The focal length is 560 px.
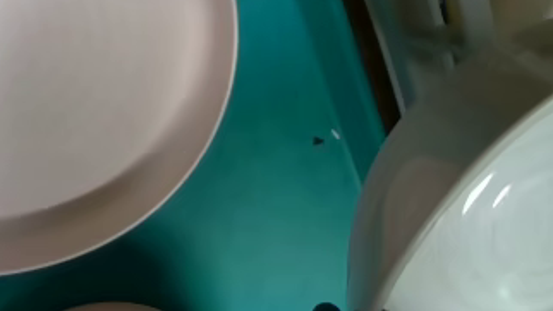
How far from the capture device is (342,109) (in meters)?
0.257

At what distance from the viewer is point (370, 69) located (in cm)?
24.0

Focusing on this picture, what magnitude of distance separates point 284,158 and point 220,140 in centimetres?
3.1

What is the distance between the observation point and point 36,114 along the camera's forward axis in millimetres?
232

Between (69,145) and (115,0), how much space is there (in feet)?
0.201

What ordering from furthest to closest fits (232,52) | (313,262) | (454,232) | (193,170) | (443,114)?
(313,262), (193,170), (232,52), (454,232), (443,114)

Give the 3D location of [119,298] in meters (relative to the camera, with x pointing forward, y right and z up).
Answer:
(0.268, -0.070, -0.065)

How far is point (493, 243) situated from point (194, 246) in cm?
16.7

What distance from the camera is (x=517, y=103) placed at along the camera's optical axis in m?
0.075

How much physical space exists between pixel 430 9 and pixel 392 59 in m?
0.032

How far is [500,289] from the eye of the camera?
0.133 metres

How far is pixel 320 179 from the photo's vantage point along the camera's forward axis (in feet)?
0.883

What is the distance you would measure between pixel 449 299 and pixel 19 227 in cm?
18.0

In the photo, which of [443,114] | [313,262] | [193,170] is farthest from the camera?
[313,262]

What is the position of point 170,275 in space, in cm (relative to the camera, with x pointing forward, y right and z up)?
(27.0, -4.8, -5.6)

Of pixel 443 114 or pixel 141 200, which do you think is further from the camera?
pixel 141 200

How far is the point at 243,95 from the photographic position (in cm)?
24.9

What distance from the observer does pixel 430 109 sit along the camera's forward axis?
0.105 m

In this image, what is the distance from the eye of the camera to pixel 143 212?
0.234 meters

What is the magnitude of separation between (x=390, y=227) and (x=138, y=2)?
6.72 inches

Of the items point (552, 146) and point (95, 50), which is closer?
point (552, 146)

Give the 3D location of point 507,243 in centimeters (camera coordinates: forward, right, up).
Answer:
(12.8, 5.5, -2.1)
